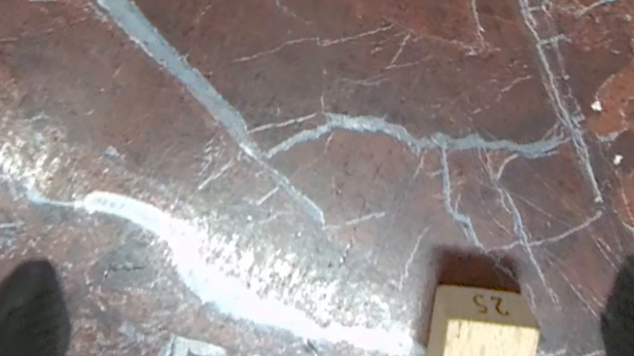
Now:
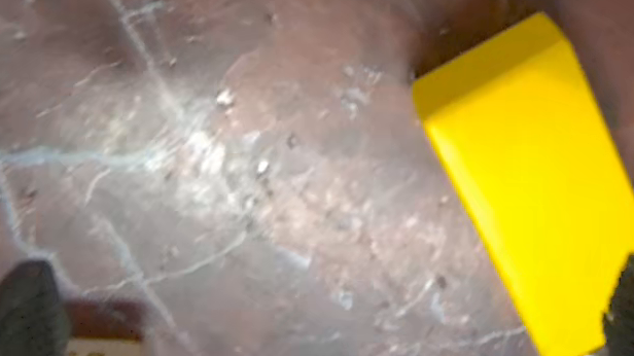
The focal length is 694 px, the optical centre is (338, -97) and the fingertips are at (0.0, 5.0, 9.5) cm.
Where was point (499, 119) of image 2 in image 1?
out of view
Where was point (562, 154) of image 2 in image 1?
out of view
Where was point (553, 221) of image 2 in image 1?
out of view
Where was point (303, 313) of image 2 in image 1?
out of view
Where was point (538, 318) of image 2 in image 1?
out of view
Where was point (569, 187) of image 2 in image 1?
out of view
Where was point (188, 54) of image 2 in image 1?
[576, 72]
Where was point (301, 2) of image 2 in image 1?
out of view
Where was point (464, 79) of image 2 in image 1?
out of view
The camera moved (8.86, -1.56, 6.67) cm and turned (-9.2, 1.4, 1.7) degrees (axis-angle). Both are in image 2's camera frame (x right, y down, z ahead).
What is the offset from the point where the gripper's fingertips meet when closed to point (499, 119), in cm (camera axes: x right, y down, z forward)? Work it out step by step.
Match in image 1: out of view, so can't triangulate
Depth ≈ 12.0 cm
Right of the camera ≈ 2.8 cm
Down from the camera ≈ 3.5 cm
Offset = (right, down, depth) − fingertips = (2.8, 3.5, 12.0) − (0.0, 5.0, 9.5) = (2.8, -1.5, 2.5) cm
Between the fingers? no
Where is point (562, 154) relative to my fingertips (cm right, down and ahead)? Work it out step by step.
Match in image 1: out of view, so can't triangulate
Depth ≈ 12.3 cm
Right of the camera ≈ 4.0 cm
Down from the camera ≈ 4.2 cm
Offset = (right, down, depth) − fingertips = (4.0, 4.2, 12.3) − (0.0, 5.0, 9.5) = (4.0, -0.8, 2.8) cm
Between the fingers? no
